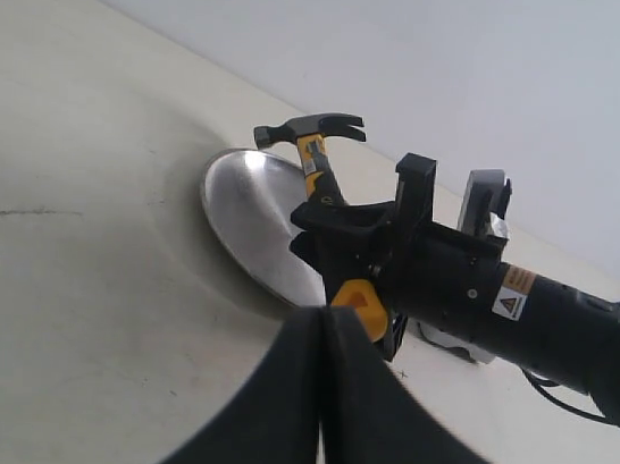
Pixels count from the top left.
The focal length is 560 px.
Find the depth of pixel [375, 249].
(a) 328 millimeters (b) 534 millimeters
a
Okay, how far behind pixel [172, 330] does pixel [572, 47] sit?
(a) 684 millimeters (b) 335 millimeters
b
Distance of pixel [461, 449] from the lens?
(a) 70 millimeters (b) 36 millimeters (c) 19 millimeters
a
